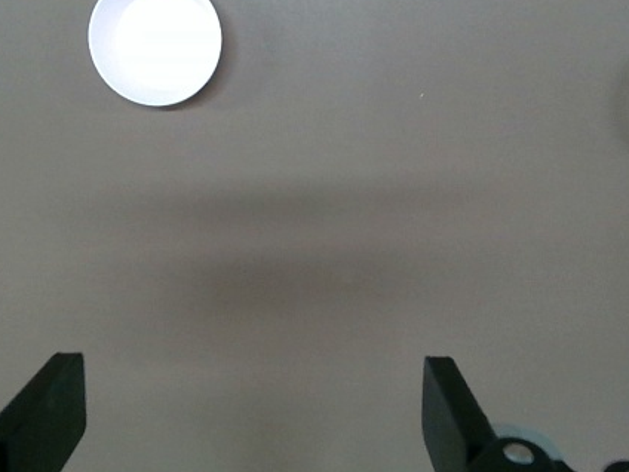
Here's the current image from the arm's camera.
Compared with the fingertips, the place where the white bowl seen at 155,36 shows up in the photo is higher.
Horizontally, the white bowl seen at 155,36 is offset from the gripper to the left.
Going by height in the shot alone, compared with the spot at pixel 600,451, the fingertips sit higher.
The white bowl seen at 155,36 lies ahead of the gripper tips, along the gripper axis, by 39.9 centimetres.
